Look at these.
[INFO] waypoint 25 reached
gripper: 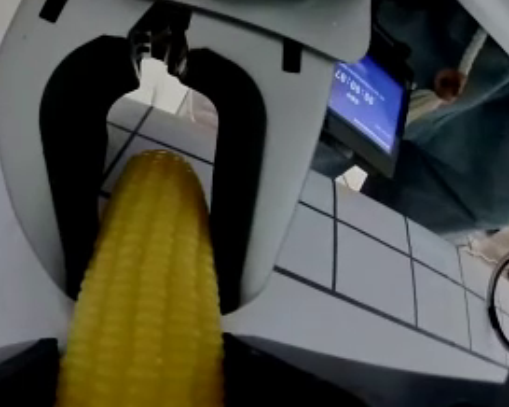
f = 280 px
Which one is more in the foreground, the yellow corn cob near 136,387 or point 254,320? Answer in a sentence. The nearer one is the yellow corn cob near 136,387.
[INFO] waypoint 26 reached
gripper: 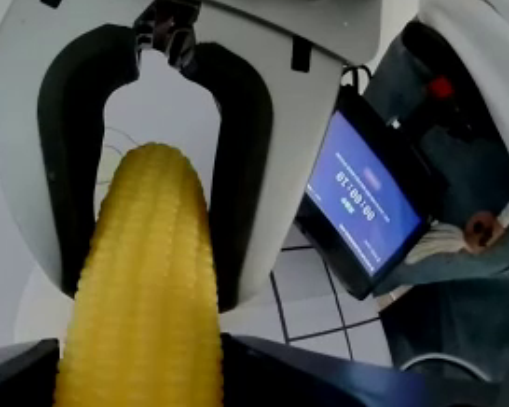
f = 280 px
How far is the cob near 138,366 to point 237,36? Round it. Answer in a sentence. My estimate is 0.09 meters.
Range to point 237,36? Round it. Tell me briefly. Estimated at 0.08 meters.
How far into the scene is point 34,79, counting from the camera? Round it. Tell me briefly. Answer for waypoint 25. Estimated at 0.06 meters.
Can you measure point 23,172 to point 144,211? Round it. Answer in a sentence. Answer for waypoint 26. It's about 0.04 meters.
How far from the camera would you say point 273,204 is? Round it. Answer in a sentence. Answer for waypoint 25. That's 0.09 meters.
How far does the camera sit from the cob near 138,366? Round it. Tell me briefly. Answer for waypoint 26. Around 0.06 meters.
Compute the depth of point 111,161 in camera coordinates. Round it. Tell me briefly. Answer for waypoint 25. 0.13 meters.
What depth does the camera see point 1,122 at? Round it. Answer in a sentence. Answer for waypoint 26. The depth is 0.06 meters.
